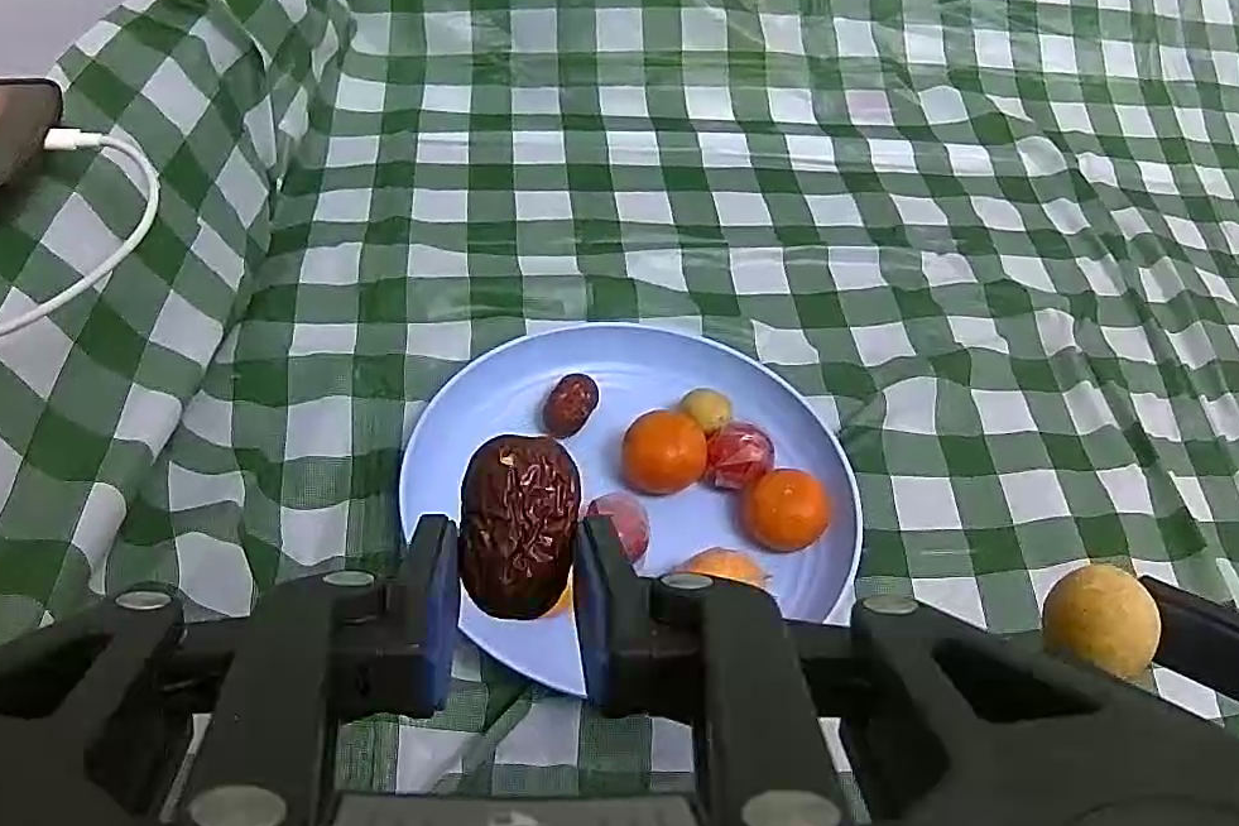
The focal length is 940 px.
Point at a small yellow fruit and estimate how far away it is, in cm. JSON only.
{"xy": [704, 408], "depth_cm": 42.3}
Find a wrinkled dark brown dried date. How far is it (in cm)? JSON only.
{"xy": [520, 524], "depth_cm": 14.1}
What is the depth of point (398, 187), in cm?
56.3
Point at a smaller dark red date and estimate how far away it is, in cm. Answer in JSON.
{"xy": [571, 404], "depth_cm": 42.4}
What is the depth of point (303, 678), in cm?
7.9
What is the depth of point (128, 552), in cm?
29.9
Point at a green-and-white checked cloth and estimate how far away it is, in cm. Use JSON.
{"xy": [802, 35], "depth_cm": 64.6}
